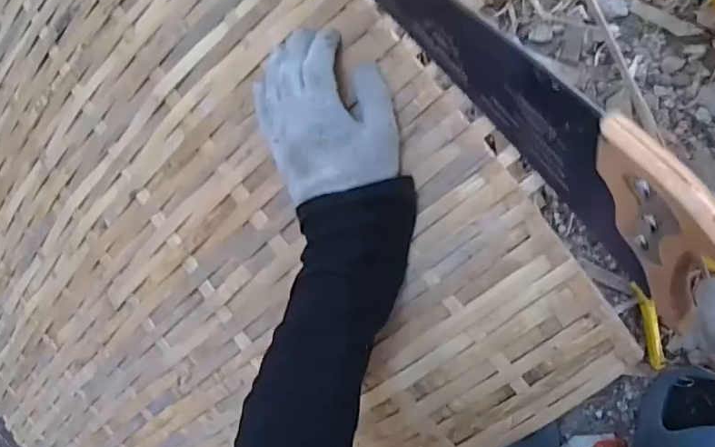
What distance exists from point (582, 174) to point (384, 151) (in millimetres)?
172

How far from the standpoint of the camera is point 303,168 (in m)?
0.45

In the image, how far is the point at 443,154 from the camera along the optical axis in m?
0.46

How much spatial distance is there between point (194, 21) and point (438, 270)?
0.34 m

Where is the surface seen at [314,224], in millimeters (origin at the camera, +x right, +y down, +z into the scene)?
(-36, 1, 460)

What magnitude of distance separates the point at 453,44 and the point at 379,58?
0.10 meters

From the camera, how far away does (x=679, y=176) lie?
25.1 centimetres

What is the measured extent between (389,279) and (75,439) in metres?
0.61

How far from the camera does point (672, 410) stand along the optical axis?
470 millimetres

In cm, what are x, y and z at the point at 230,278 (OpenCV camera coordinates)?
(-12.8, 5.5, 55.1)

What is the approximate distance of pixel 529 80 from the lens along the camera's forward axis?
1.068 feet

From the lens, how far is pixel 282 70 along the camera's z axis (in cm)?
45.9

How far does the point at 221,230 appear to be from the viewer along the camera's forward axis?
550mm

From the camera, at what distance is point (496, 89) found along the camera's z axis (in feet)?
1.22

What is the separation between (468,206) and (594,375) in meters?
0.19

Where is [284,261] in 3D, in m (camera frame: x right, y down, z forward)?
(-0.070, 0.036, 0.529)

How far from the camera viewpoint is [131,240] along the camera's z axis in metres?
0.60
